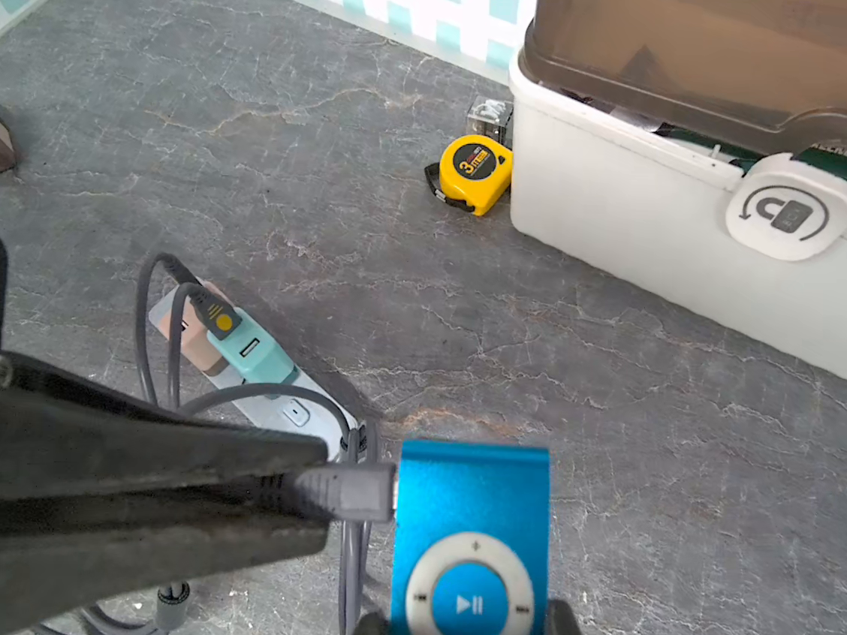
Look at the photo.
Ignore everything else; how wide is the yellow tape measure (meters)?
0.063 m.

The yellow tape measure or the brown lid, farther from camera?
The yellow tape measure.

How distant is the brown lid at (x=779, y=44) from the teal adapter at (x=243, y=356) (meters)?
0.296 m.

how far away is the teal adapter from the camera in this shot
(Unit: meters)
0.292 m.

